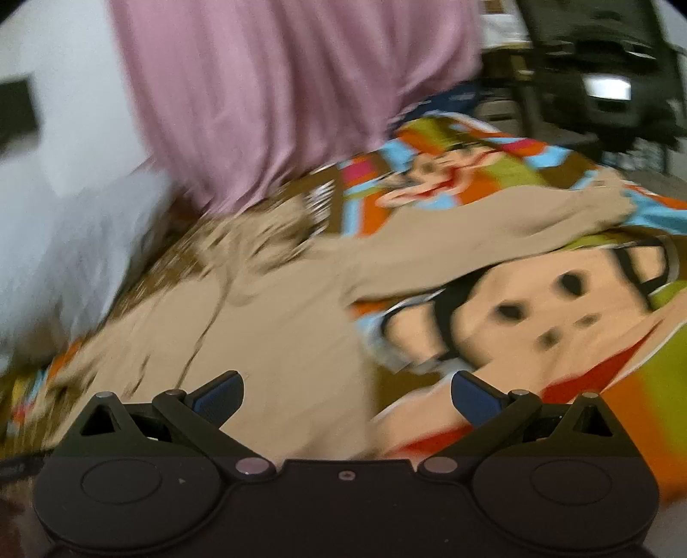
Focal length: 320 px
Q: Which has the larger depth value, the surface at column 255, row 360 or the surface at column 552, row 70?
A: The surface at column 552, row 70
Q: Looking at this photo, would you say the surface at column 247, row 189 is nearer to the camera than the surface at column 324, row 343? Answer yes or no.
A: No
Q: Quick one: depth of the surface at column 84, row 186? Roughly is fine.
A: 130 cm
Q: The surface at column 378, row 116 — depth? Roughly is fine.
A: 120 cm
